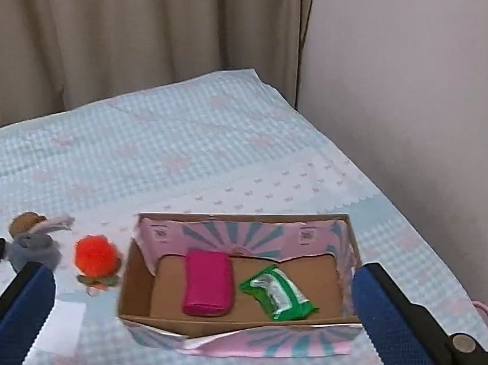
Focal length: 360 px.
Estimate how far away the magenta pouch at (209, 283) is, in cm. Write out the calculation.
Real size ≈ 6.9 cm
Edges: (185, 282), (234, 285)
Apparent size = √((234 − 185)² + (285 − 282)²) = 49 px
Depth = focal length × real size / apparent size = 360 × 6.9 / 49 = 50.7 cm
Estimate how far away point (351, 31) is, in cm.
76.8
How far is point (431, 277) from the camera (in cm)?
47.7
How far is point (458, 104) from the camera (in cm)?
52.6
